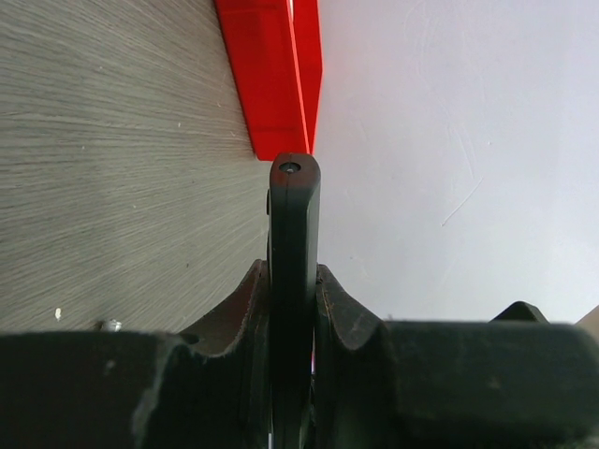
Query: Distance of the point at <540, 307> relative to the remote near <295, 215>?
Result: around 78.0cm
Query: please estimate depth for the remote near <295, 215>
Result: around 9.0cm
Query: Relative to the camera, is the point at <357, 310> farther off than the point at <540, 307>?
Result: no
